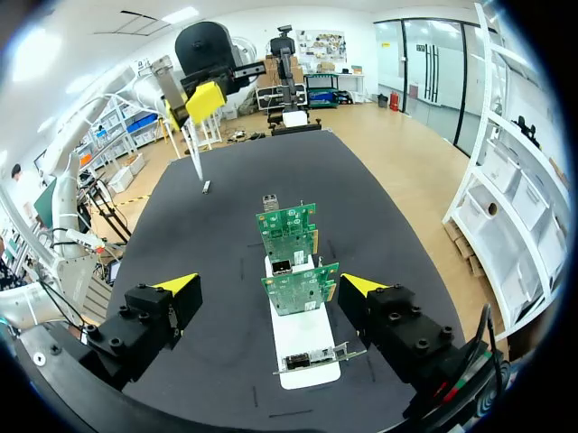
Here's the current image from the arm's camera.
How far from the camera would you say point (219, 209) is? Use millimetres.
445
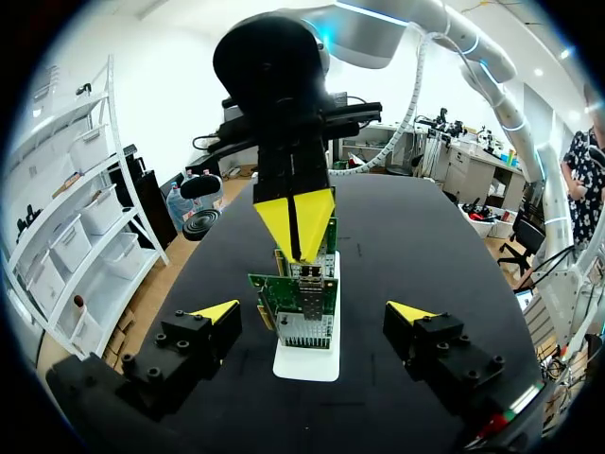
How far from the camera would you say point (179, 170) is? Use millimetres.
1982
